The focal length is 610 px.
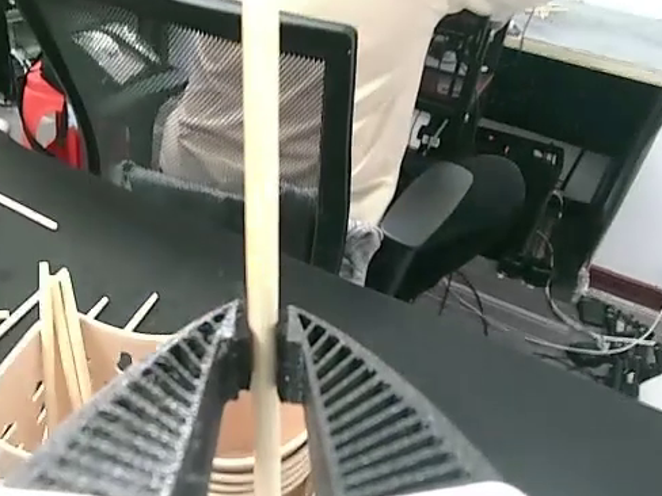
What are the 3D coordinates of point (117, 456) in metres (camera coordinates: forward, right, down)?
(0.088, -0.030, 0.029)

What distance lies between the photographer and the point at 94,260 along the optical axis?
21.57 inches

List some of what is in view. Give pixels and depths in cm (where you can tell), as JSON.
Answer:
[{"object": "basket", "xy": [16, 405], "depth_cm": 27.8}, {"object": "stick", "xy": [261, 141]}]

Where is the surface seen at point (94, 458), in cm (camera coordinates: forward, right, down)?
(8.7, -3.3, 2.9)

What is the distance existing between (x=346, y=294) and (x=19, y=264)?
29.1 centimetres

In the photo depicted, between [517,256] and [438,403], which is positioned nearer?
[438,403]

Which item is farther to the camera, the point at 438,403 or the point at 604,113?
the point at 604,113

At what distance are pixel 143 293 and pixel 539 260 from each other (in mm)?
1464

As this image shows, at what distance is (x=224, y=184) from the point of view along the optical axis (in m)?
0.739

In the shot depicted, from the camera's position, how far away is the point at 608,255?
70.40 inches

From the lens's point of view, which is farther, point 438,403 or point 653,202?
point 653,202

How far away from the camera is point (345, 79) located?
21.85 inches

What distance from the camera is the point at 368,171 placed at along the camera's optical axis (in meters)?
0.813

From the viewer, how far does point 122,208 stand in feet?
2.014

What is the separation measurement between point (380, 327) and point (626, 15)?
134.0cm

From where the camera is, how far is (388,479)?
87 mm

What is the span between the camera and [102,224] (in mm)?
589

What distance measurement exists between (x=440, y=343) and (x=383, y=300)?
64 millimetres
